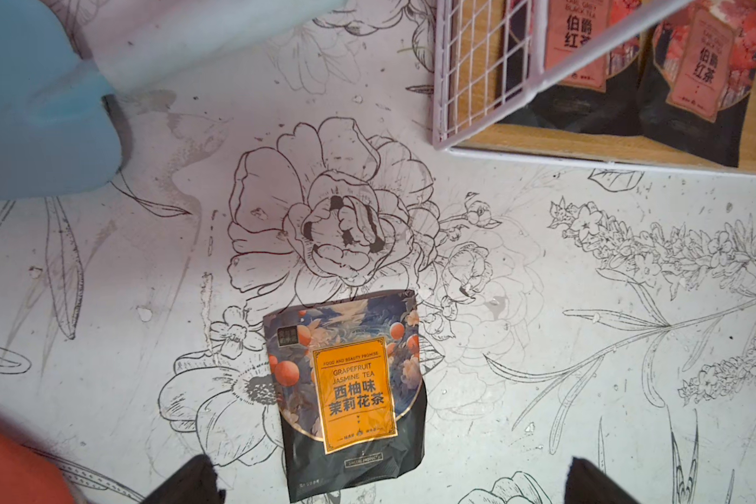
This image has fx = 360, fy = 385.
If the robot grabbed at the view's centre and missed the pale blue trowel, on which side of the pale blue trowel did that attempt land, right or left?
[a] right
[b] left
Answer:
a
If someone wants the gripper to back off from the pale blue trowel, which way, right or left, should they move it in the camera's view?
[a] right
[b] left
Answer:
a
